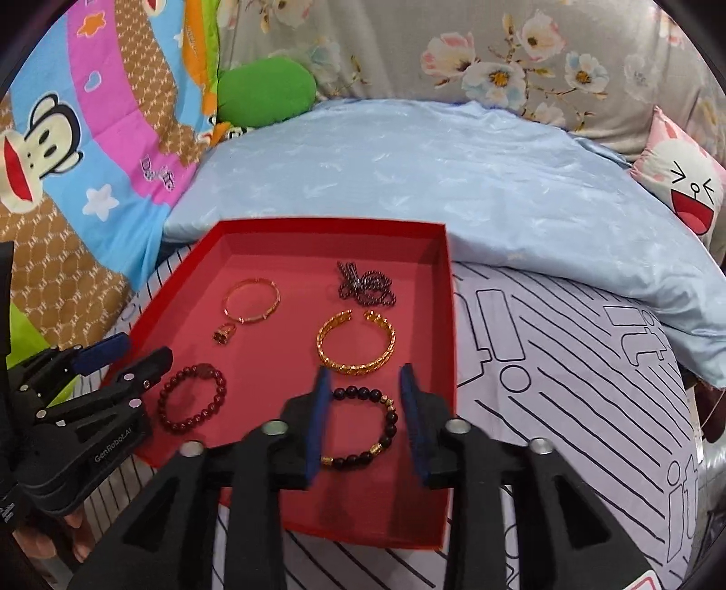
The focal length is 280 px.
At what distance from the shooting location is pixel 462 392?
0.179 meters

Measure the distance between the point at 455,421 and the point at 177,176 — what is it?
1.813 feet

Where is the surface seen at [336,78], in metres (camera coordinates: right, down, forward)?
(-0.096, -0.778, 0.730)

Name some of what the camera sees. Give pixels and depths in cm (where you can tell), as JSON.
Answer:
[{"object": "gold cuff", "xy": [356, 343], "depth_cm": 21.4}, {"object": "tray", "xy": [447, 318]}, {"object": "black beads", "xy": [363, 425], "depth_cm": 16.8}]

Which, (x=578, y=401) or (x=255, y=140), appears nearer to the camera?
(x=578, y=401)

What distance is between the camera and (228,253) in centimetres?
29.5

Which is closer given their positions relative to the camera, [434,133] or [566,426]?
[566,426]

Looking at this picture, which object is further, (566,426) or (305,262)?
(305,262)

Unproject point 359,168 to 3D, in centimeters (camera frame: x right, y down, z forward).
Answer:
(-0.7, -19.6, 36.9)

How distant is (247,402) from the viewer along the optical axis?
0.181m

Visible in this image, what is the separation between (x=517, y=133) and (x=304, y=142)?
0.565 meters

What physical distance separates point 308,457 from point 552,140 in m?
0.903

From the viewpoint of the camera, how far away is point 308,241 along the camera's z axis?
273mm

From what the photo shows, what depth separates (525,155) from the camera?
452mm

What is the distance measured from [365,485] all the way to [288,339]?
0.127 m

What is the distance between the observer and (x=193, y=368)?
7.67 inches

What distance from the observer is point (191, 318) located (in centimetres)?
23.8

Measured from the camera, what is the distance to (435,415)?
8.5 centimetres
